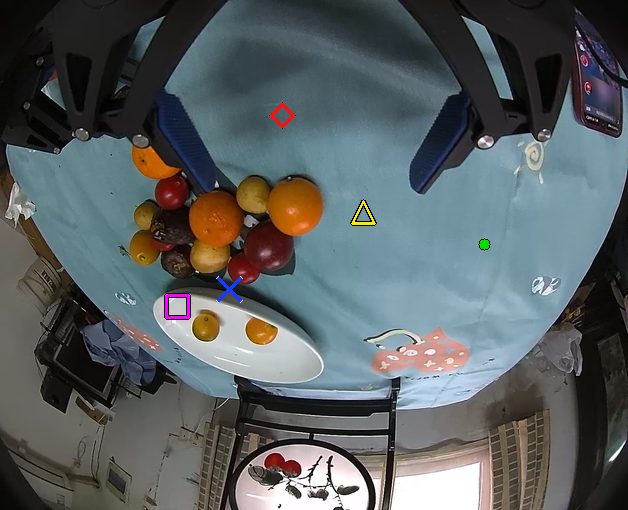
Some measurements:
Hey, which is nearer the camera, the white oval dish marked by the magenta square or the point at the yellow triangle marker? the point at the yellow triangle marker
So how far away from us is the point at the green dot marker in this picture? roughly 171 mm
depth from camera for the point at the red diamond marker roughly 131 mm
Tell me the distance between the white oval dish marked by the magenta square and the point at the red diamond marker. roughly 290 mm
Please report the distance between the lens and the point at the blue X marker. roughly 262 mm
